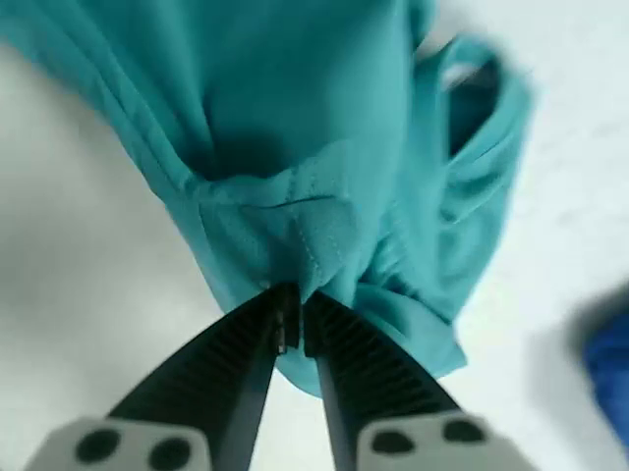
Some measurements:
Question: At what distance from the camera does pixel <475, 337> appear? Round it.
Answer: 21 centimeters

Question: Tell me the depth offset from pixel <312, 261> to pixel <71, 361>. Round it.
Answer: 6 centimeters

Question: From where the camera stands, is pixel <483, 136> or pixel <470, 340> closer?
Answer: pixel <483, 136>

Question: Estimate the distance between the camera and pixel <104, 244>. Round it.
Answer: 19 centimeters

Question: i need the depth for pixel <56, 305>
Round it.
Answer: 19 centimeters

